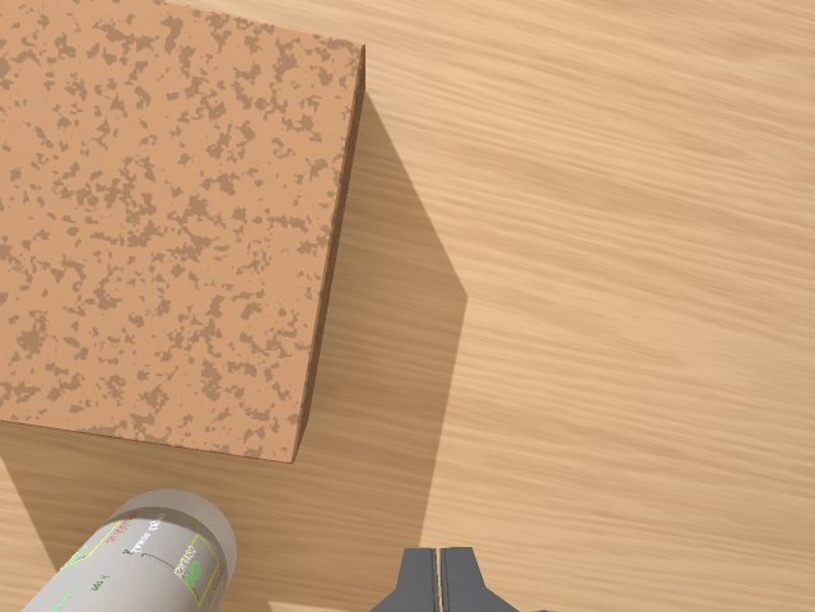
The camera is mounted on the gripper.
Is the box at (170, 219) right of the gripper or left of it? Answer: Left.
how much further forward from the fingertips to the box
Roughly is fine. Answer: 2 inches.
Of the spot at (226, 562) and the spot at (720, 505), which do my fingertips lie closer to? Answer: The spot at (226, 562).
